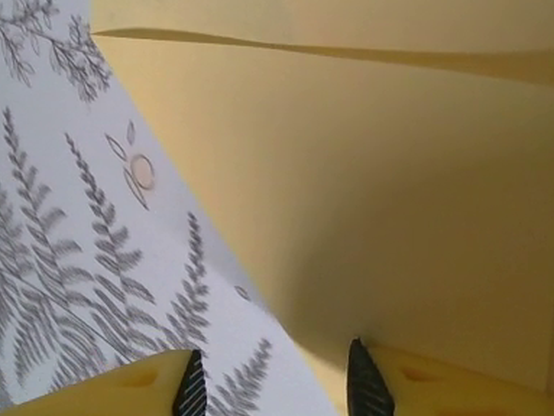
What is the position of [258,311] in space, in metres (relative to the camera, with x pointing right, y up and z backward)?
(-0.004, -0.019, -0.109)

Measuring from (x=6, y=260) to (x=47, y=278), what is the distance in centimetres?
2.3

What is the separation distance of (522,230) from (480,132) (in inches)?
0.54

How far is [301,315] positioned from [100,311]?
6.6cm

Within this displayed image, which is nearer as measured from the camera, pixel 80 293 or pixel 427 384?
pixel 427 384

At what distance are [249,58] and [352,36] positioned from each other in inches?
0.79

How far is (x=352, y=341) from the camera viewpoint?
0.313 ft

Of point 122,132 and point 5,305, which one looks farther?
point 5,305

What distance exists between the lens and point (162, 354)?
0.295ft

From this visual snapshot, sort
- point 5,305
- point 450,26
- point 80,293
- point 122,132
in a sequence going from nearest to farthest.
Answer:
1. point 450,26
2. point 122,132
3. point 80,293
4. point 5,305

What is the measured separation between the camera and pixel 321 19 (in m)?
0.082

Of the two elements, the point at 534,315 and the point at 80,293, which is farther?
the point at 80,293

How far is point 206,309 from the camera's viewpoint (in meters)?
0.118

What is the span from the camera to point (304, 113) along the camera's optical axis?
0.088m

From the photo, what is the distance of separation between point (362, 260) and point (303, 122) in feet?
0.078

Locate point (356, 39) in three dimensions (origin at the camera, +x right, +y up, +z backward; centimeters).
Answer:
(1.1, 2.4, -7.9)

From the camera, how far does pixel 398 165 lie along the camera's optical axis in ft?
0.264

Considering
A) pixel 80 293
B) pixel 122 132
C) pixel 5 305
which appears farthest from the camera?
pixel 5 305

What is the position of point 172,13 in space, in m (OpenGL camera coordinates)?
(-0.019, 0.036, -0.101)

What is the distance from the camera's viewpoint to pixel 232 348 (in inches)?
4.59

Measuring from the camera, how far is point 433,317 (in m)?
0.084

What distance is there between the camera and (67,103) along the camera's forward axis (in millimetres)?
131

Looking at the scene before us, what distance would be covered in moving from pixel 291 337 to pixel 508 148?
0.176ft
